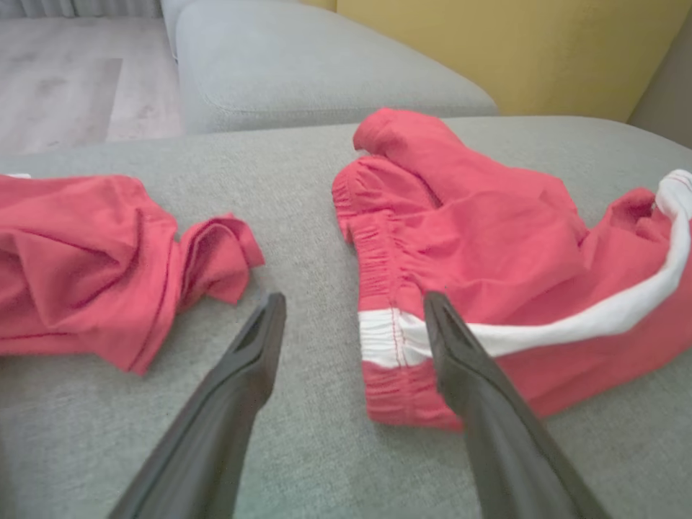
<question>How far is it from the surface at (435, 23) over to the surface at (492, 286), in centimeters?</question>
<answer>Around 100.9 centimeters.</answer>
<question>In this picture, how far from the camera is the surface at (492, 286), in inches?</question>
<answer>Around 5.6 inches.</answer>
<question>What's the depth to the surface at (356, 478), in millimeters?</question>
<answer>Around 122 millimeters.</answer>
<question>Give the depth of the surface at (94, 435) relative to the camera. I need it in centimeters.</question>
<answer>Around 12.2 centimeters.</answer>
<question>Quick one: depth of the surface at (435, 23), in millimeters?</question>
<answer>Around 917 millimeters.</answer>
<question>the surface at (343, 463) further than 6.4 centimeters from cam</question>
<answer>Yes.</answer>
